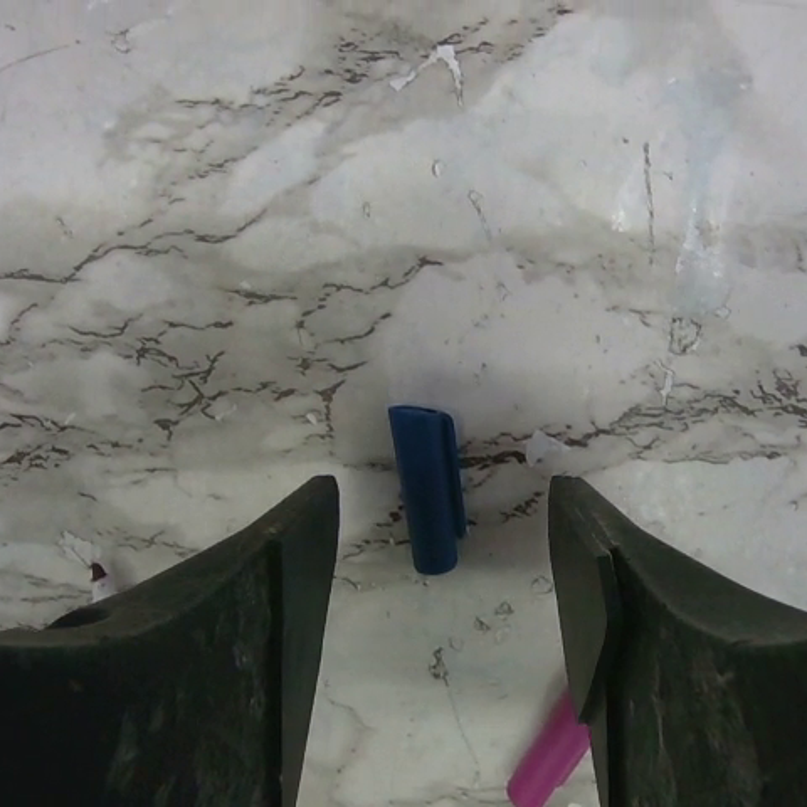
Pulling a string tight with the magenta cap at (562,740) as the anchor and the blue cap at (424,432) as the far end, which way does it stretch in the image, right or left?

Left

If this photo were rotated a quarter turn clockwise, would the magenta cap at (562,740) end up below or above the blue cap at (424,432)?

Below

